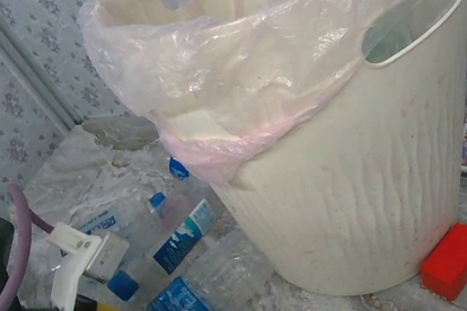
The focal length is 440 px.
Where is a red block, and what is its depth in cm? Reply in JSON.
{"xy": [460, 252], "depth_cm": 37.6}
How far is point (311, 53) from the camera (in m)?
0.22
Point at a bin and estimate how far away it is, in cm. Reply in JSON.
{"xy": [287, 43], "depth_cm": 21.2}
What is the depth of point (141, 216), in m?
0.60
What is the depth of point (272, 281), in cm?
46.2
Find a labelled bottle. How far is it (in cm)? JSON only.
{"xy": [232, 272], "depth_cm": 48.9}
